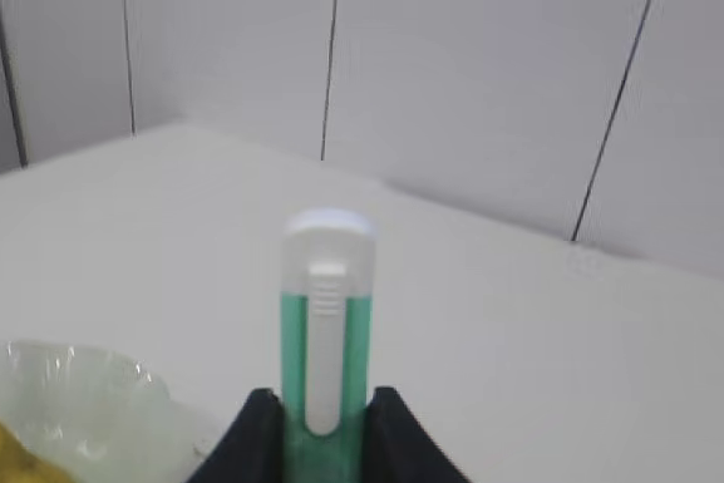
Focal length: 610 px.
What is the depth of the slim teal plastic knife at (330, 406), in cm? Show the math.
Real size ≈ 1.3 cm
Edge pixels: (285, 405), (364, 407)
Apparent size = √((364 - 285)² + (407 - 405)²) = 79 px
Depth = focal length · real size / apparent size = 610 · 1.3 / 79 = 10.0 cm
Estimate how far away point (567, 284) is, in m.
0.73
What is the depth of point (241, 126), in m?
1.08
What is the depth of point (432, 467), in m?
0.09
